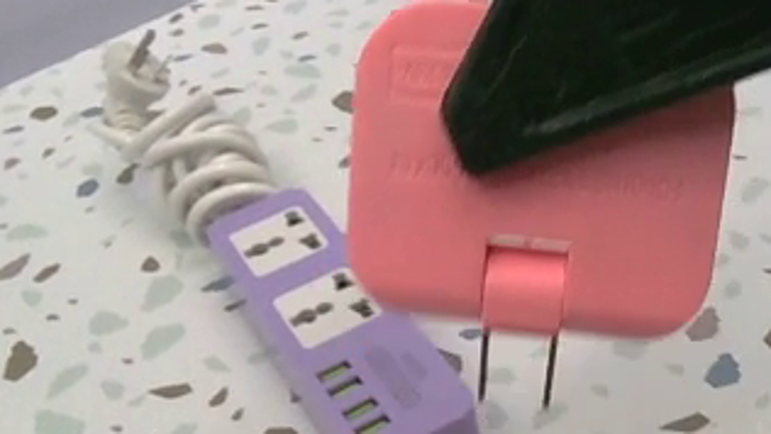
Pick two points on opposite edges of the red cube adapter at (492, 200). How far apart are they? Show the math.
True size ≈ 6.4 cm
Opposite edges: (351, 180), (716, 232)
Size in the image = √((716 - 351)² + (232 - 180)²) = 369 px
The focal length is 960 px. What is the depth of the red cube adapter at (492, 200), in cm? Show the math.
Depth = focal length · true size / size in the image = 960 · 6.4 / 369 = 16.7 cm
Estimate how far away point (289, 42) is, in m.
0.61
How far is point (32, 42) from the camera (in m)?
0.63
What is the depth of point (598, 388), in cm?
37.4
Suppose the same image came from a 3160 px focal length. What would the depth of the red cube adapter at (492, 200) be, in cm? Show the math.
Depth = focal length · true size / size in the image = 3160 · 6.4 / 369 = 54.8 cm
